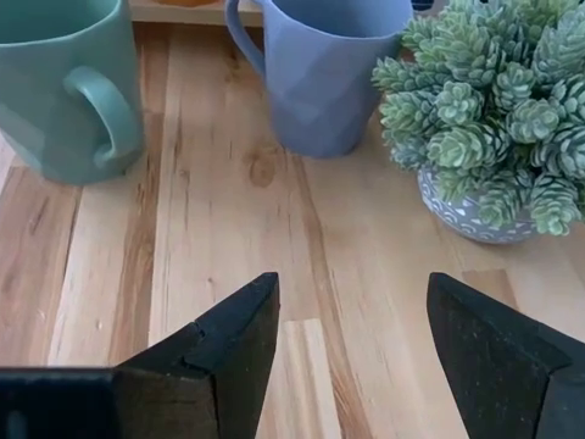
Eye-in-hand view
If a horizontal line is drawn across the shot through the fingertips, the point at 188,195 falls above it.
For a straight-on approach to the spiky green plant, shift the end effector 0.079 meters right and 0.045 meters up.
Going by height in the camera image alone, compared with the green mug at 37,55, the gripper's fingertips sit lower.
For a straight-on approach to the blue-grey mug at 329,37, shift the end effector 0.007 meters left and 0.076 meters up.
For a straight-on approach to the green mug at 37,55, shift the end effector 0.134 meters left and 0.066 meters up.
